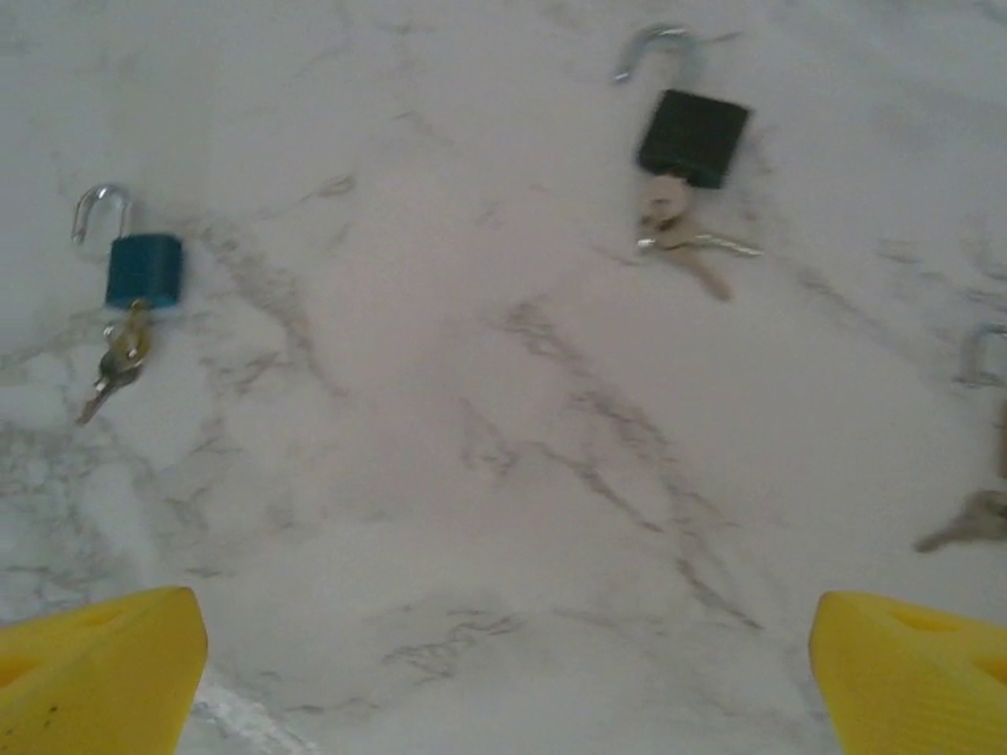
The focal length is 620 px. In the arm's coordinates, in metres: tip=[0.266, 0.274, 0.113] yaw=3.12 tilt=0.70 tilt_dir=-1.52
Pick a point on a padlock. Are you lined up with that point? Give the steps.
Padlock: at (694, 132)
Going straight down, the gripper lands at: (529, 588)
Offset right in the image: about 0.058 m
Offset up in the image: about 0.148 m
Image right, in the arm's axes = (cos(yaw), sin(yaw)) = (cos(3.12), sin(3.12)) = (-1.000, 0.022)
Image up, in the arm's axes = (-sin(yaw), cos(yaw)) = (-0.022, -1.000)
Move = offset right * image right + offset up * image up = 0.058 * (-1.000, 0.022) + 0.148 * (-0.022, -1.000) = (-0.061, -0.147) m
Goal = tip + move = (0.266, 0.274) + (-0.061, -0.147) = (0.205, 0.127) m
Length of the move = sqrt((-0.061)^2 + (-0.147)^2) = 0.159 m
Lined up (within 0.02 m)? 0.159 >= 0.02, so no
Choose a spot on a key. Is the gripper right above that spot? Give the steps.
Key: at (981, 519)
Going straight down, the gripper lands at: (529, 588)
Offset right in the image: about 0.137 m
Offset up in the image: about 0.020 m
Image right, in the arm's axes = (cos(yaw), sin(yaw)) = (cos(3.12), sin(3.12)) = (-1.000, 0.022)
Image up, in the arm's axes = (-sin(yaw), cos(yaw)) = (-0.022, -1.000)
Move = offset right * image right + offset up * image up = 0.137 * (-1.000, 0.022) + 0.020 * (-0.022, -1.000) = (-0.137, -0.017) m
Goal = tip + move = (0.266, 0.274) + (-0.137, -0.017) = (0.129, 0.257) m
Length of the move = sqrt((-0.137)^2 + (-0.017)^2) = 0.138 m
Lined up (within 0.02 m)? 0.138 >= 0.02, so no
